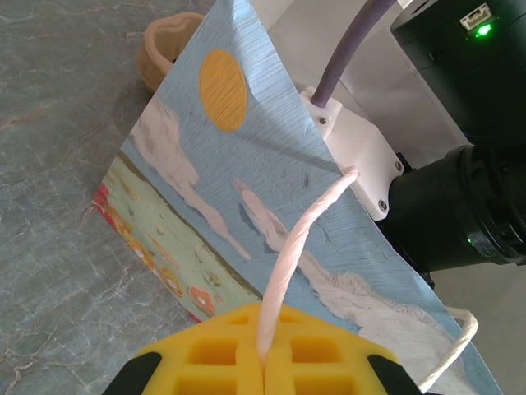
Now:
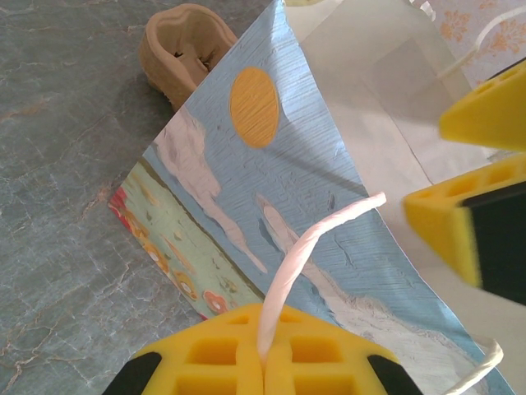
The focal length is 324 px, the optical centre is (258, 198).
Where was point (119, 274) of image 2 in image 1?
[118, 279]
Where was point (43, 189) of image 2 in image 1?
[43, 195]
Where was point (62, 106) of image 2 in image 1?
[62, 112]
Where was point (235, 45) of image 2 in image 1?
moved
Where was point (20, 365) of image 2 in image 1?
[18, 371]
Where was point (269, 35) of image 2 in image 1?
moved
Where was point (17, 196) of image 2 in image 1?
[17, 202]
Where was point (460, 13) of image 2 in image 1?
hidden
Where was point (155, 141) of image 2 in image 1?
moved
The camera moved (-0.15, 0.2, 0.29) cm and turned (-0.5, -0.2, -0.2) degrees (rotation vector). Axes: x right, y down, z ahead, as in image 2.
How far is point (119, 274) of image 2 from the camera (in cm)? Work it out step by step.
Same point in image 1: (118, 279)
Lens distortion: small
Without the rotation = (118, 279) rotated by (0.5, 0.2, 0.2) degrees = (119, 275)
Parallax in y = 275 - 274 = 1 px, too small to triangulate
Depth by eye ≈ 30.2 cm
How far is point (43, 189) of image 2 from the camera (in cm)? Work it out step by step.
Same point in image 1: (43, 195)
Lens distortion: small
Without the rotation = (43, 195) rotated by (0.5, 0.2, 0.2) degrees = (45, 191)
Parallax in x = 45 - 43 = 2 px, too small to triangulate
Depth by eye ≈ 28.6 cm
